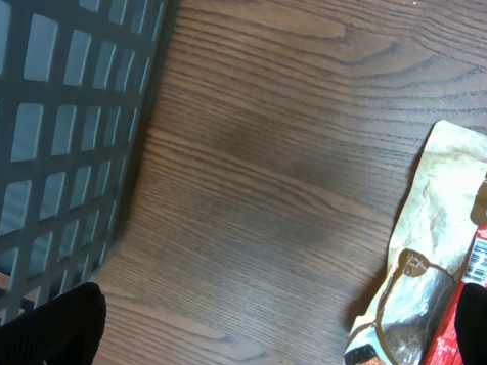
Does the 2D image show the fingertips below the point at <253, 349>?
no
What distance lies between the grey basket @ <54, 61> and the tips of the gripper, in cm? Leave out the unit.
13.4
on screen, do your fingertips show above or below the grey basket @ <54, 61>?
below
